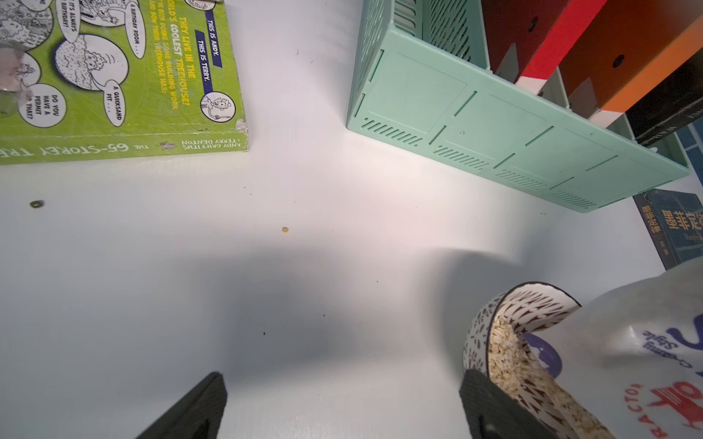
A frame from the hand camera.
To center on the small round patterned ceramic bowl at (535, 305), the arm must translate right.
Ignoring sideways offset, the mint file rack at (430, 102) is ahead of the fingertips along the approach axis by 16 centimeters.
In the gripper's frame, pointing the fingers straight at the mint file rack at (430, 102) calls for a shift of 7 centimeters right and 9 centimeters up.
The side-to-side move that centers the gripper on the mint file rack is 7 centimeters right.
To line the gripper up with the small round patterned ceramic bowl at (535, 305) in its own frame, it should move 16 centimeters right and 5 centimeters down.
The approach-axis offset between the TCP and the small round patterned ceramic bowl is 9 centimeters.
